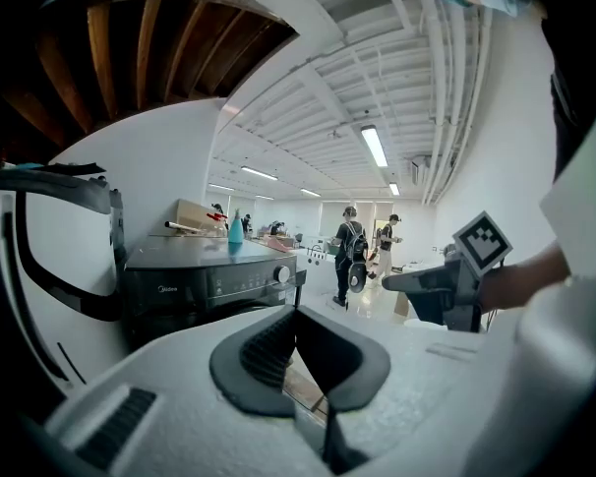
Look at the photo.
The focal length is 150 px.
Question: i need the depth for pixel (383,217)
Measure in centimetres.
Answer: around 473.8 cm

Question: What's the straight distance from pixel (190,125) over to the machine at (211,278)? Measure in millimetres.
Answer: around 1863 mm

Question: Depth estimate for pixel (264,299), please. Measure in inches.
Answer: around 20.4 in

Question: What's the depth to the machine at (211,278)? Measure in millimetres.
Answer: around 368 mm

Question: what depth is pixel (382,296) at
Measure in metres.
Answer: around 2.791 m

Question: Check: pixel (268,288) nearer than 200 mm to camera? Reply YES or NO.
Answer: NO

